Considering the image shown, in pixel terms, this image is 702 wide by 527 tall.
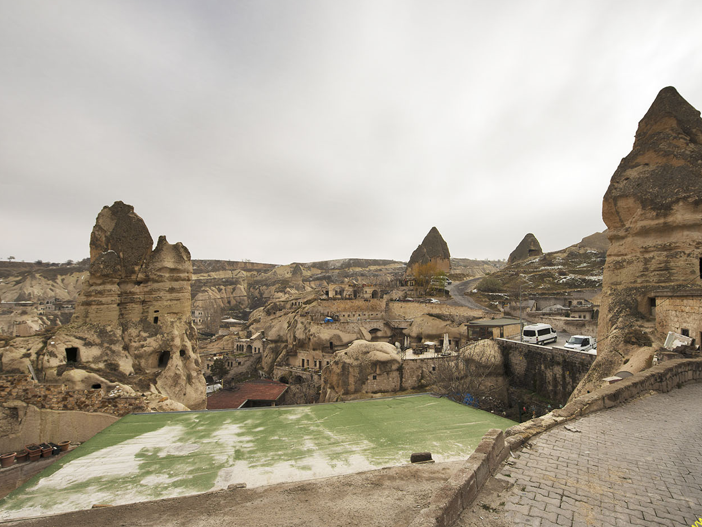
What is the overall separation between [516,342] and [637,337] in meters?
8.20

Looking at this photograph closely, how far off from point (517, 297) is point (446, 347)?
1063 inches

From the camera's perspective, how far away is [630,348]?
11539 millimetres

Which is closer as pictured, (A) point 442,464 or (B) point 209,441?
(A) point 442,464

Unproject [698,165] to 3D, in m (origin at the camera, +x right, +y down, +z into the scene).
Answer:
(13.64, -3.80, 12.64)

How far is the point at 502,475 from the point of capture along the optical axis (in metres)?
3.86

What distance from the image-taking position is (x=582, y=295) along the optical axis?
38886 millimetres

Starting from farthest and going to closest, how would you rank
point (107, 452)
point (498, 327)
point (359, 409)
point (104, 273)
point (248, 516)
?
point (498, 327), point (104, 273), point (359, 409), point (107, 452), point (248, 516)

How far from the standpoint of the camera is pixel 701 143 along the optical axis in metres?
13.3

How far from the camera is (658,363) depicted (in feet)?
27.7

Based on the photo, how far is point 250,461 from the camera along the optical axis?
264 inches

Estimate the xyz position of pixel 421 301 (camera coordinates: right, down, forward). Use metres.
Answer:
(9.36, 5.10, 43.31)

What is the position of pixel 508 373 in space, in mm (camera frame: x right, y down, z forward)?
(9424, 6605, 19471)

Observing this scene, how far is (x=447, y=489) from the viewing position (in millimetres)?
3167

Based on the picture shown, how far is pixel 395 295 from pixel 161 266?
43.3 m

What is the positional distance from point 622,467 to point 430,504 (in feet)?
9.60

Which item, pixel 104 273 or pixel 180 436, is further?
pixel 104 273

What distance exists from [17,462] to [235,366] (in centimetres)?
3228

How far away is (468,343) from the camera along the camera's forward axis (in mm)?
22594

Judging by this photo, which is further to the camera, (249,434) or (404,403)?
(404,403)

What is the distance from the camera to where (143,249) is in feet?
60.3

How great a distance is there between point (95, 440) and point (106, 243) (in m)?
12.6

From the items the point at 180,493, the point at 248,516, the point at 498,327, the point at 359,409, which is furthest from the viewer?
the point at 498,327
